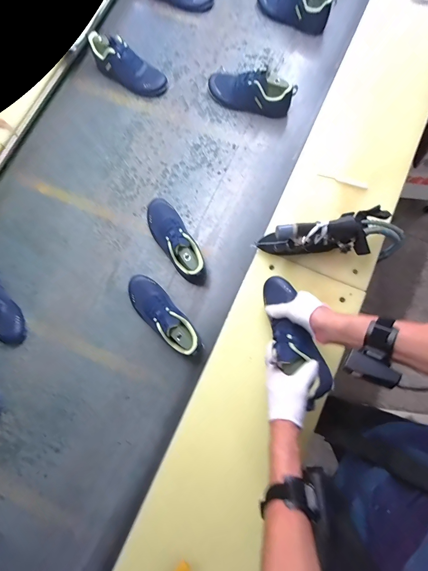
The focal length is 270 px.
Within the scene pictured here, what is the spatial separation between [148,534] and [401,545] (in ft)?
1.50

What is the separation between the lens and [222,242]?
723 millimetres

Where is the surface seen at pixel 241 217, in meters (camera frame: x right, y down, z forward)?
(0.075, -0.186, 0.740)

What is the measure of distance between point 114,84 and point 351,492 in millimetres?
1170

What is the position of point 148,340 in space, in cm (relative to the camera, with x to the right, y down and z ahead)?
(-16.8, 14.1, 68.6)

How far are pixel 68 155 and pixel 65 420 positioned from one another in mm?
740

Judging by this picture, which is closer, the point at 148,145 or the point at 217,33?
the point at 148,145

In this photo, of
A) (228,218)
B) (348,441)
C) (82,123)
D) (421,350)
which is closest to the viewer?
(421,350)

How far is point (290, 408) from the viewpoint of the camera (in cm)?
42.8

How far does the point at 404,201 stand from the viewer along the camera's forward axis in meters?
1.37

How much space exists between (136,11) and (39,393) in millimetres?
1233

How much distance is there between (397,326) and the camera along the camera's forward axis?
1.272 feet

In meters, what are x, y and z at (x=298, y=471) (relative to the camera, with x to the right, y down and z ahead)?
(0.118, 0.260, 0.375)

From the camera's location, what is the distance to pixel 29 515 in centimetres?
60.2

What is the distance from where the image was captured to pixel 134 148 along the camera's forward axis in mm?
799

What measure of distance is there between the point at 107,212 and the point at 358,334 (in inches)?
27.00

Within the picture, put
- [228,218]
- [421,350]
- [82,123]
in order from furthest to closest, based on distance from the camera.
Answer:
[82,123] > [228,218] > [421,350]

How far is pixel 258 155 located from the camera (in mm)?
769

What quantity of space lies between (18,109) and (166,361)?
85.2 centimetres

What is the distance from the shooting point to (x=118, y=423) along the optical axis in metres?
0.64

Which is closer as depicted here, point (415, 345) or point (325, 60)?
point (415, 345)

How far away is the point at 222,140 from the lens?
79.1cm
